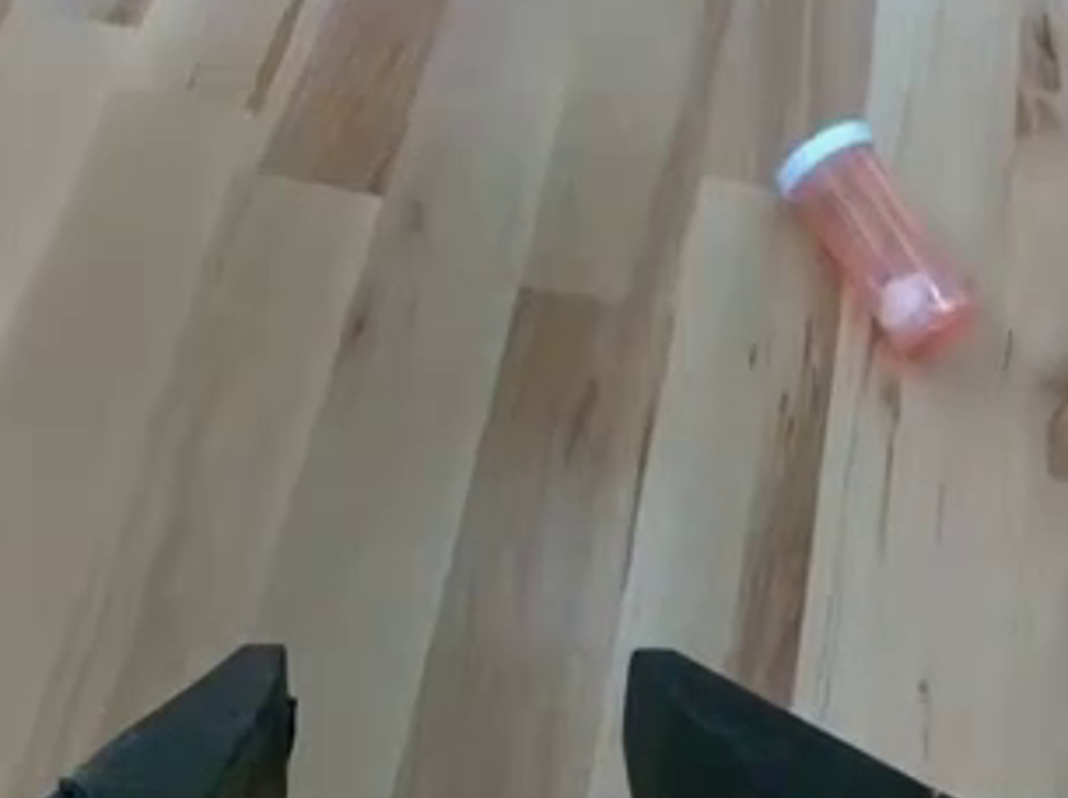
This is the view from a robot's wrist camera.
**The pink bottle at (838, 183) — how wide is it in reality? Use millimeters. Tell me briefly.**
Just about 23 mm.

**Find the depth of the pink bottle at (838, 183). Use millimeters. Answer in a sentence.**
It's roughly 304 mm from the lens.

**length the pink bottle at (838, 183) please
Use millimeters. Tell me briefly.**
Somewhere around 63 mm.

